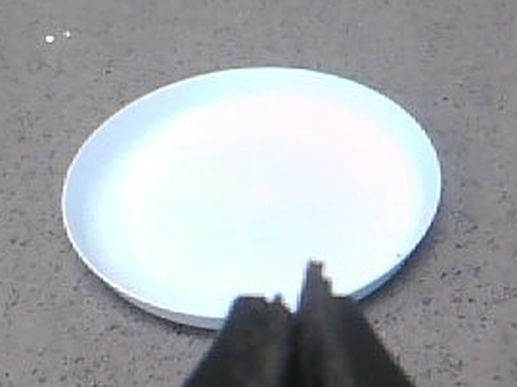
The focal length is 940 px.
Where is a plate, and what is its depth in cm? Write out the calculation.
Position in the image: (234, 177)
Edge pixels: (67, 229), (435, 154)
Span in pixels = sqrt((435 - 67)**2 + (229 - 154)**2) = 376 px
Physical span ~ 18.2 cm
Distance from the camera = focal length * physical span / span in pixels = 940 * 18.2 / 376 = 45.5 cm
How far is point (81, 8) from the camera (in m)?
0.63
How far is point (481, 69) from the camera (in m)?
0.56
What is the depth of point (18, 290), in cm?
43.5
